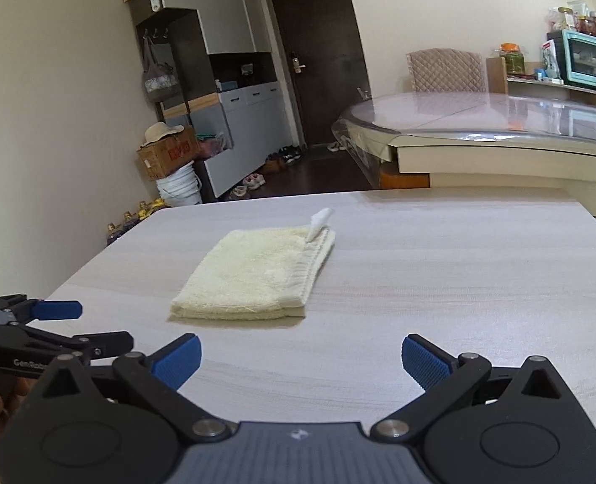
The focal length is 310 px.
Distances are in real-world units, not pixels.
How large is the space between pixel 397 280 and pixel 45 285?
6.259 ft

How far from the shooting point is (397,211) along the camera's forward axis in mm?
393

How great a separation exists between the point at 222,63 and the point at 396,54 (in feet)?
5.644

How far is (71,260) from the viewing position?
5.052 ft

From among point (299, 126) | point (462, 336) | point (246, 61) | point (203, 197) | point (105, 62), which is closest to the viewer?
point (462, 336)

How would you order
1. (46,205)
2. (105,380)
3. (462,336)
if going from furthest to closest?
1. (46,205)
2. (462,336)
3. (105,380)

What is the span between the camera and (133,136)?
1.955 m

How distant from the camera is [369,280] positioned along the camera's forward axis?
28.2cm

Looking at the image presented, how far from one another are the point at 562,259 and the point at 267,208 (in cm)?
41.7

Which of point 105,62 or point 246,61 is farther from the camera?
point 246,61

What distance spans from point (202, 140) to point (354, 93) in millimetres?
1716

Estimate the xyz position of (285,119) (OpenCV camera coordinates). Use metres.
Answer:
(-0.139, -1.379, 3.318)

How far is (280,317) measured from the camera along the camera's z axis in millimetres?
259

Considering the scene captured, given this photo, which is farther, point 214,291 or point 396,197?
point 396,197

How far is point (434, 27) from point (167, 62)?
2018 mm

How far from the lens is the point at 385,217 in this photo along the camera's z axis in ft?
1.265

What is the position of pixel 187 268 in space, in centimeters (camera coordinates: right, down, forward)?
(-14.0, 3.2, 38.0)

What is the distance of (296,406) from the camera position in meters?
0.181

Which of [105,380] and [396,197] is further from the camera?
[396,197]

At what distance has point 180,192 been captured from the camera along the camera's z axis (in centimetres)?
205.1

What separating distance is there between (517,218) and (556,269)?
0.112 metres

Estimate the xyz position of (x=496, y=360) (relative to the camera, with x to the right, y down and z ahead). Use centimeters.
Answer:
(13.5, 7.7, 16.9)

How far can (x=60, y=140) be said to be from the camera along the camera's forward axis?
1.421m
